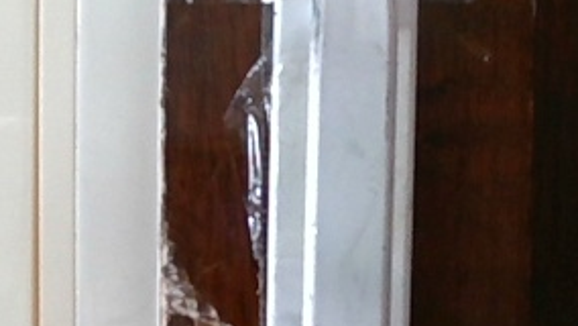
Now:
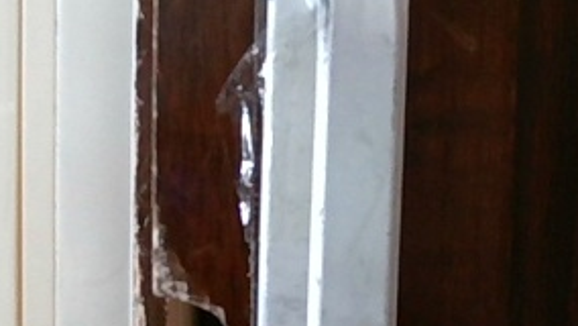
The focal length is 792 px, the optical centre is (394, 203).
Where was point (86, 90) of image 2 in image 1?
[108, 109]
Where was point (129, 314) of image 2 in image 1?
out of view
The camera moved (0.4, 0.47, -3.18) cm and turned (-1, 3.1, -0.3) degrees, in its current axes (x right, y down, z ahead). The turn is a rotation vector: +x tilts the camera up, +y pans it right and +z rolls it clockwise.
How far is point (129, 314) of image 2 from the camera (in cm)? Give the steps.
Same point in image 1: out of view, so can't triangulate
Depth by eye ≈ 28.9 cm
